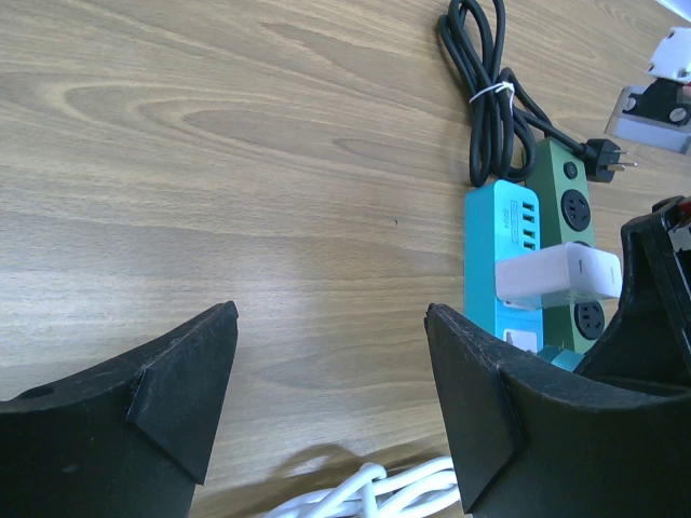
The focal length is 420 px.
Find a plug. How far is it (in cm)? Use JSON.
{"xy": [600, 157], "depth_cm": 35.9}
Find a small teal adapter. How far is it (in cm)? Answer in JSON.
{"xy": [502, 209], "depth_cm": 30.6}
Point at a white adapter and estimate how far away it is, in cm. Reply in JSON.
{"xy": [565, 274], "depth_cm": 24.7}
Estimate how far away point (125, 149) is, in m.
0.220
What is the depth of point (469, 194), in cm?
32.7
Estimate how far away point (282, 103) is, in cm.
26.8
